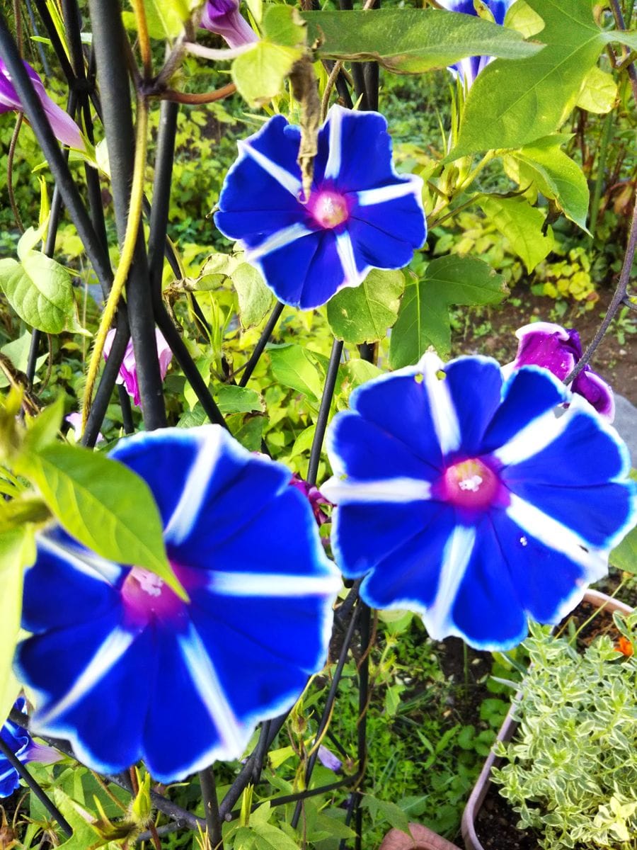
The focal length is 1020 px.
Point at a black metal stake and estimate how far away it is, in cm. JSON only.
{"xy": [324, 409], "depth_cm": 39.8}
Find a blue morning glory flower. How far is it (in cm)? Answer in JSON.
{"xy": [169, 642], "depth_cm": 26.6}
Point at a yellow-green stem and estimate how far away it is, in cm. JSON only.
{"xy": [122, 258], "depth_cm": 25.6}
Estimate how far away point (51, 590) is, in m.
0.261
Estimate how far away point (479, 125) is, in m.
0.302
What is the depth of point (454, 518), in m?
0.306
